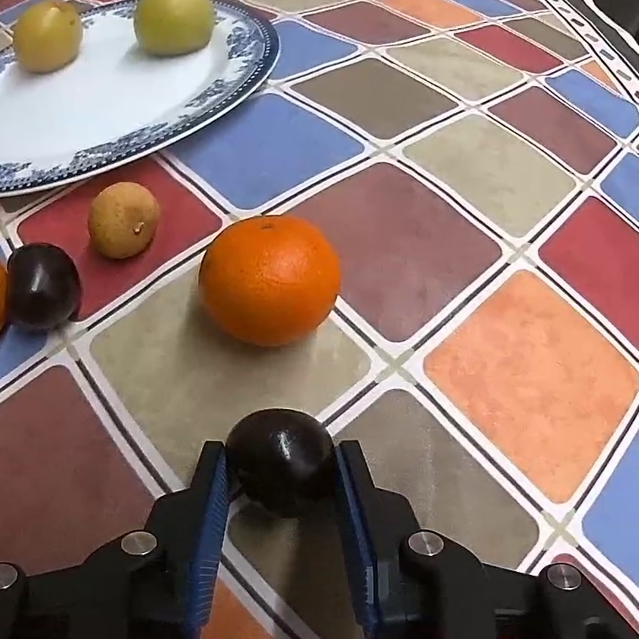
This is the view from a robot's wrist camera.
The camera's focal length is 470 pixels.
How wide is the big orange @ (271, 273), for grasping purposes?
0.040 m
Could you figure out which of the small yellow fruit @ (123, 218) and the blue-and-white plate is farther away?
the blue-and-white plate
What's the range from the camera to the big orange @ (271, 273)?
0.122 m
